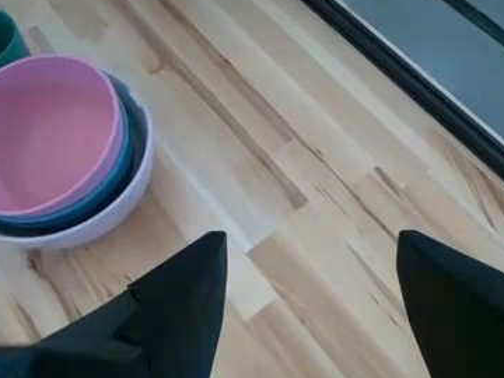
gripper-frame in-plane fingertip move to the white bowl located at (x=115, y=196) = left by 14.8 cm / down by 9.9 cm
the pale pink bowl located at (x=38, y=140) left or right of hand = left
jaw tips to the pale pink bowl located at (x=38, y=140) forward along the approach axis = 32.5 cm
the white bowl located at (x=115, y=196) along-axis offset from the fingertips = 26.3 cm
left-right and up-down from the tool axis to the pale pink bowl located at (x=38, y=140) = left by 23.9 cm / down by 6.8 cm
